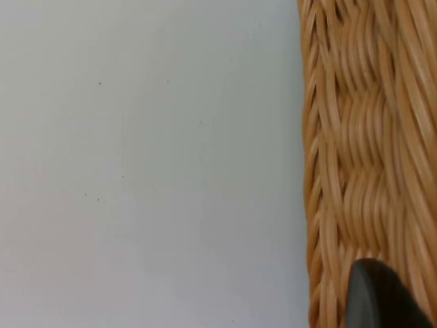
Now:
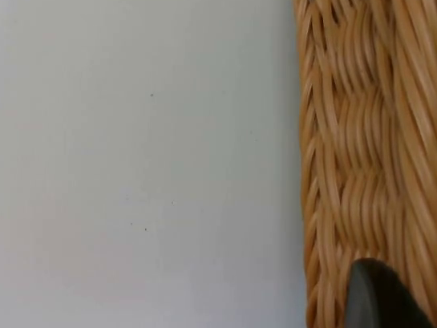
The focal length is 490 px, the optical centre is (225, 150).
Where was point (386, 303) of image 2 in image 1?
on the gripper
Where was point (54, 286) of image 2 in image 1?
[6, 236]
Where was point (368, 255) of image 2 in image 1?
moved
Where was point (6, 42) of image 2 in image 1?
out of view
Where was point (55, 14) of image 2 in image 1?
out of view
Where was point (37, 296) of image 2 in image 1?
out of view
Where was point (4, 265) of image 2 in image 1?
out of view
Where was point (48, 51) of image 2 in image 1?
out of view
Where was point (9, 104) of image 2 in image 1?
out of view
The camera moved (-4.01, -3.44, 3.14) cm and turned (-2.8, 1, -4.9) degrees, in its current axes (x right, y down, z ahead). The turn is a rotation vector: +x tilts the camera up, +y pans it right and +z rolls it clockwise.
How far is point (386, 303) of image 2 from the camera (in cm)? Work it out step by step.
In image 1: it moves with the camera, so can't triangulate
Depth by eye ≈ 9.0 cm
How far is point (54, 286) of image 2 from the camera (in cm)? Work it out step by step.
In image 1: (6, 236)
Lens distortion: small
With the camera's turn undone = (6, 236) rotated by (2.8, -1, 4.9) degrees = (-8, 193)
Parallax in y = 193 - 286 = -93 px
Pixels from centre = 193 - 150 = 43 px
Depth = (focal length · move down - pixels from centre · move ahead) / parallax = (490 · (-3.44) - 43 · 3.14) / (-93) = (-1685.6 - 135.02) / (-93) = -1820.62 / (-93) = 19.6 cm
